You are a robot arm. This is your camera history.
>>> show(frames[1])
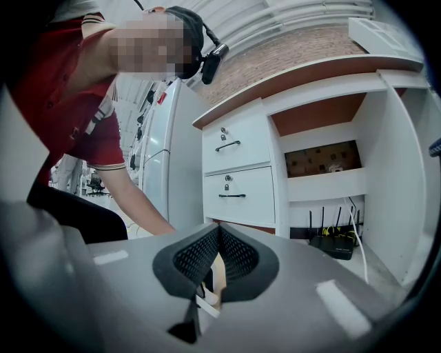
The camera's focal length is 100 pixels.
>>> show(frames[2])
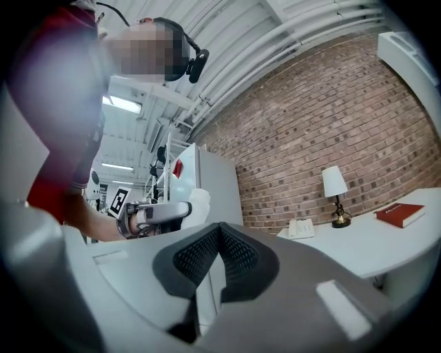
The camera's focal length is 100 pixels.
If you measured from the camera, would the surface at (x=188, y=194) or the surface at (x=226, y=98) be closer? the surface at (x=188, y=194)
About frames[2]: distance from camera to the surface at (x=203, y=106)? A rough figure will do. ~155cm
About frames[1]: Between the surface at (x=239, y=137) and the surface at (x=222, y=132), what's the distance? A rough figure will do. ~7cm
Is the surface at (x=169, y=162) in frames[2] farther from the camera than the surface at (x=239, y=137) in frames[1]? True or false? true
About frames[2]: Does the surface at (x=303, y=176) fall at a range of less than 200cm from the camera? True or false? true
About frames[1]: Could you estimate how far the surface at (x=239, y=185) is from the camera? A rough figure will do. ~36cm
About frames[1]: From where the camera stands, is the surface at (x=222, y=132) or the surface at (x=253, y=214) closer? the surface at (x=253, y=214)
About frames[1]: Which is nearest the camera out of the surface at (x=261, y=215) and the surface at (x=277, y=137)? the surface at (x=261, y=215)
